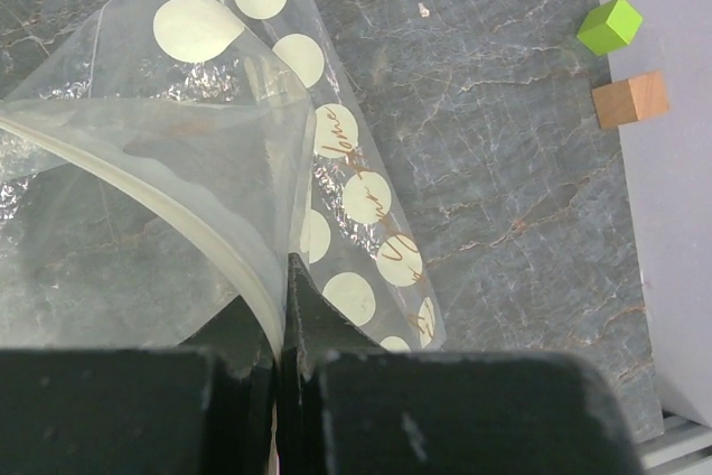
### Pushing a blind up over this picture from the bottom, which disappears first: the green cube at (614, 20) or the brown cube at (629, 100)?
The brown cube

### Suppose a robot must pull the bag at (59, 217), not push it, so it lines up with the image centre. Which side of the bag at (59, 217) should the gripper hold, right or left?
Right

